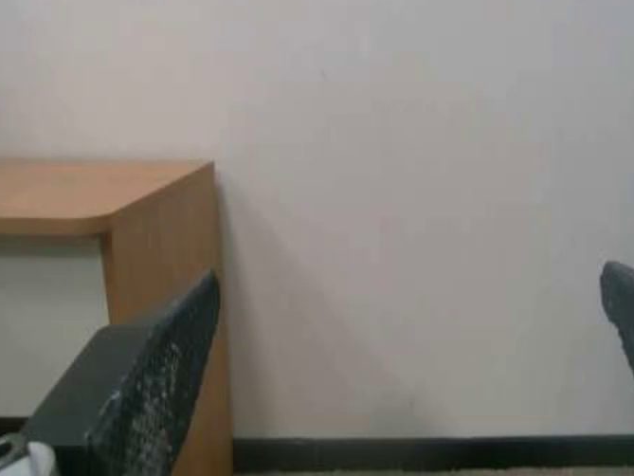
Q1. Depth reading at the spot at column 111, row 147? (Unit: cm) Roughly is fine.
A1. About 78 cm

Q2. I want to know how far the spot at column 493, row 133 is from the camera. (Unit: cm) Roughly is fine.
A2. About 70 cm

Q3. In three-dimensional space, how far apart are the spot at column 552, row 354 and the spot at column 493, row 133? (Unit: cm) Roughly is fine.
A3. About 33 cm

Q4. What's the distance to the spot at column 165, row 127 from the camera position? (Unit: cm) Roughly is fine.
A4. About 77 cm

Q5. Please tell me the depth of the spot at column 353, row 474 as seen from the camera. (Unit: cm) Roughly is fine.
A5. About 86 cm

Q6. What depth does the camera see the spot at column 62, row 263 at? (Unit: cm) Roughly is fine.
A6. About 47 cm

